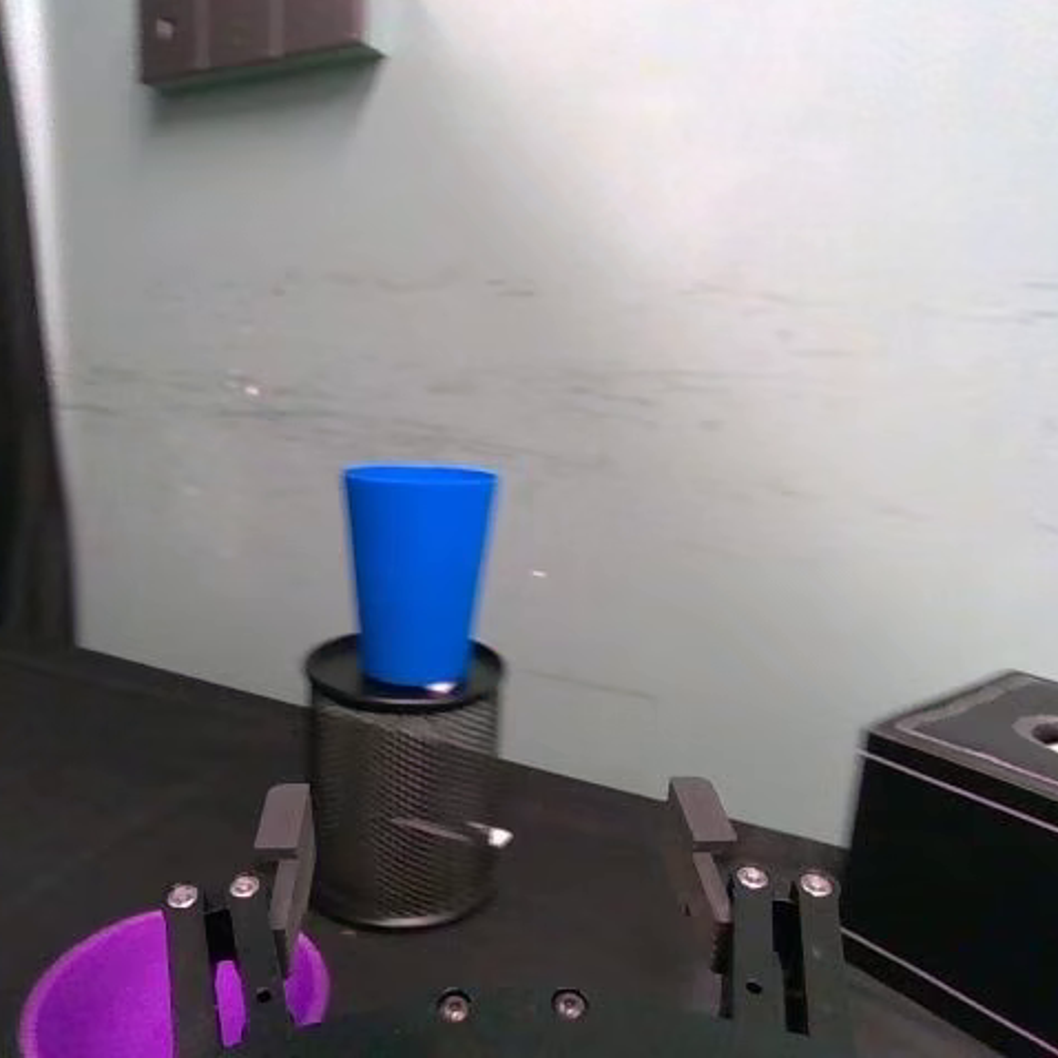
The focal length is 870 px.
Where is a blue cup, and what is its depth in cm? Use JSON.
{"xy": [419, 516], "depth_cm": 32.4}
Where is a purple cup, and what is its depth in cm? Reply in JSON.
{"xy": [100, 1003], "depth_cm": 20.6}
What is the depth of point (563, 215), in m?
0.709
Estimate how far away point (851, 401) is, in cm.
62.5
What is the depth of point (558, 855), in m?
0.405
